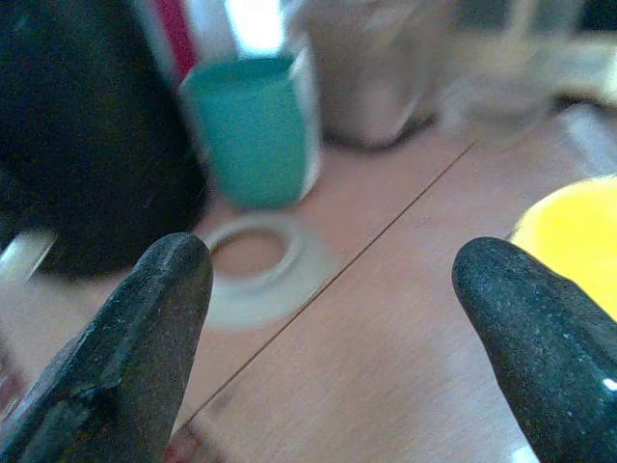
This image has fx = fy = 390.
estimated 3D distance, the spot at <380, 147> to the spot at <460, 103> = 7.5 cm
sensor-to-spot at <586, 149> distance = 30.1 cm
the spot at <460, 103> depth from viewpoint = 32.6 cm
